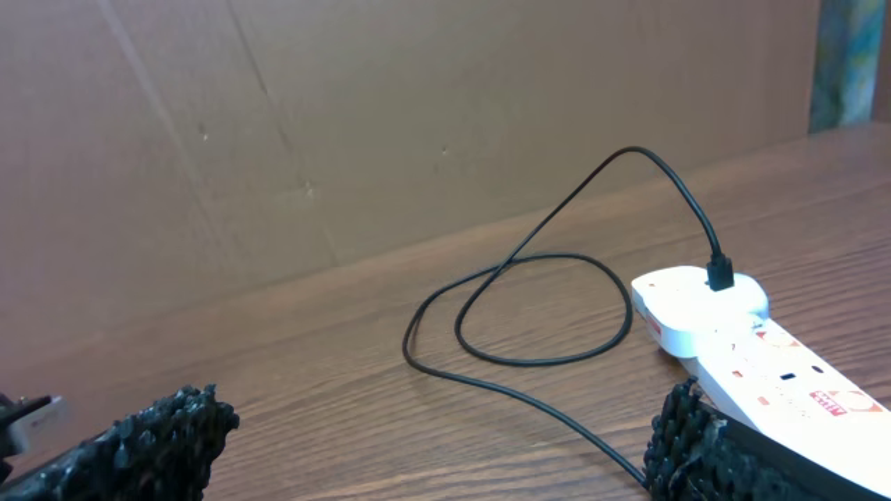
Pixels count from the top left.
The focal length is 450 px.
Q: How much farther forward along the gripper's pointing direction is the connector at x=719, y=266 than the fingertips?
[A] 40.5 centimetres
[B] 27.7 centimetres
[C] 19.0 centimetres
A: [C]
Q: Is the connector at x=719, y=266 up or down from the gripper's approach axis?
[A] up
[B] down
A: [B]
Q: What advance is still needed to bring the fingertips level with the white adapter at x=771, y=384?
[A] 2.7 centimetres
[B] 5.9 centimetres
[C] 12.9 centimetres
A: [C]
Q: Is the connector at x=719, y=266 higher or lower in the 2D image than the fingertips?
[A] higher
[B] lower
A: [A]
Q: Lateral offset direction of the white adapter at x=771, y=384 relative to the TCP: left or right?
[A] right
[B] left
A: [A]
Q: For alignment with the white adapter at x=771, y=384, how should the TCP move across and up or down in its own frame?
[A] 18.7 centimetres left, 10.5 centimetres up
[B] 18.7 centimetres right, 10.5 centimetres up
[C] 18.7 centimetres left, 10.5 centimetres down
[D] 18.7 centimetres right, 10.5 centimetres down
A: [D]
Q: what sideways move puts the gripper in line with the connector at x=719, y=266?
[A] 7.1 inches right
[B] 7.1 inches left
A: [A]
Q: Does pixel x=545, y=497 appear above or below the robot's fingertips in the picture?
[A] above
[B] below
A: [B]
